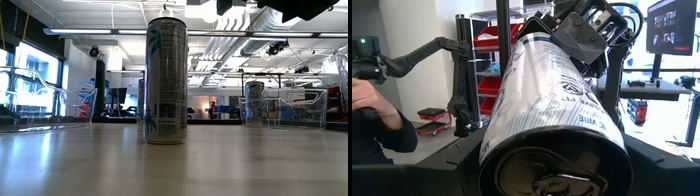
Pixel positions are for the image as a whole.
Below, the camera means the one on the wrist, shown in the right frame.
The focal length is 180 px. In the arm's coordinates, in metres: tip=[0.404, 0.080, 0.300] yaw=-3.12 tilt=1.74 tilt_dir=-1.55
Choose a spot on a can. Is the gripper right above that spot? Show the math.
Can: at (553, 103)
Where the gripper would land: (546, 128)
Offset right in the picture ≈ -0.001 m
Offset up in the picture ≈ -0.036 m (measured in the arm's xy plane; from this camera angle, the point appears above the landing spot)
Picture right, in the arm's axes = (cos(yaw), sin(yaw)) = (cos(-3.12), sin(-3.12)) = (-1.000, -0.022)
Picture up, in the arm's axes = (-sin(yaw), cos(yaw)) = (0.022, -1.000)
Move = offset right · picture right + offset up · picture up = -0.001 · (-1.000, -0.022) + (-0.036) · (0.022, -1.000) = (0.000, 0.036) m
Target = tip + move = (0.404, 0.080) + (0.000, 0.036) = (0.404, 0.116) m
Length of the move = √(0.000² + 0.036²) = 0.036 m
Lined up (within 0.02 m)? 0.036 ≥ 0.02, so no
